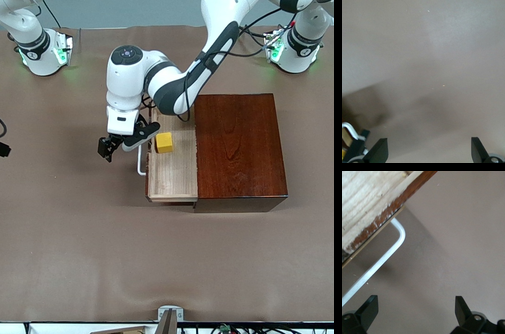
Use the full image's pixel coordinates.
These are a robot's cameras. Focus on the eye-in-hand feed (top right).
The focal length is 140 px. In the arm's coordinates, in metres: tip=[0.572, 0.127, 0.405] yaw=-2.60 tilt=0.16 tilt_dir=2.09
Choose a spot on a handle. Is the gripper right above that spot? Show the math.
Handle: at (348, 128)
Spot straight below the gripper: (435, 75)
Error right in the image ≈ -0.280 m
Error up in the image ≈ -0.143 m
Image right, in the arm's axes = (cos(yaw), sin(yaw)) = (cos(-2.60), sin(-2.60)) = (-0.857, -0.516)
Image up, in the arm's axes = (-sin(yaw), cos(yaw)) = (0.516, -0.857)
Move = error right × image right + error up × image up = -0.280 × (-0.857, -0.516) + (-0.143) × (0.516, -0.857) = (0.166, 0.267) m
New position = tip + move = (0.572, 0.127) + (0.166, 0.267) = (0.738, 0.394) m
Distance to move = √(0.166² + 0.267²) = 0.314 m
Lined up (within 0.02 m)? 0.314 ≥ 0.02, so no
